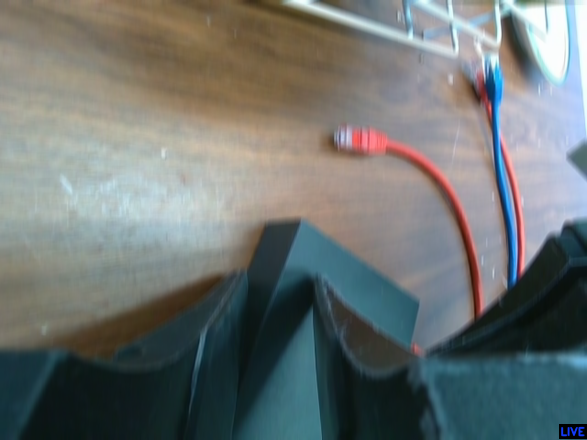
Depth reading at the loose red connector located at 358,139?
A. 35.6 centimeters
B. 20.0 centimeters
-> B
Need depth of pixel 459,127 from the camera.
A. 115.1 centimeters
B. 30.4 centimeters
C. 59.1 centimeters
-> B
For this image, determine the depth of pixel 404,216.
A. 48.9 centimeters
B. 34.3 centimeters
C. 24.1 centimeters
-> C
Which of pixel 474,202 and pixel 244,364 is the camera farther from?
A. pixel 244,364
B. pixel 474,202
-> B
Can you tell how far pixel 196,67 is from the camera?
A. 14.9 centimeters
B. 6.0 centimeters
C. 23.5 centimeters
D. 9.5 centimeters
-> A
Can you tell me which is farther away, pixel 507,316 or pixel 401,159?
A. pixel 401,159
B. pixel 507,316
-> A
